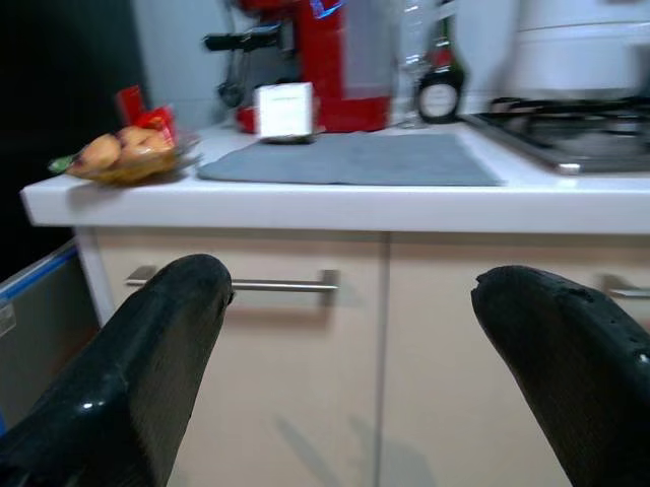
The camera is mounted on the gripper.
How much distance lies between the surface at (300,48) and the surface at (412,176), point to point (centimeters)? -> Around 35 cm
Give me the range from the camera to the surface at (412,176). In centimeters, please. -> Around 39 cm
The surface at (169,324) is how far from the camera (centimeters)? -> Around 7 cm
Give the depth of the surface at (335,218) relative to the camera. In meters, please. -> Around 0.36 m
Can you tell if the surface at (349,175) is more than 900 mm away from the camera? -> No
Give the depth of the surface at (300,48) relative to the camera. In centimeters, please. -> Around 63 cm
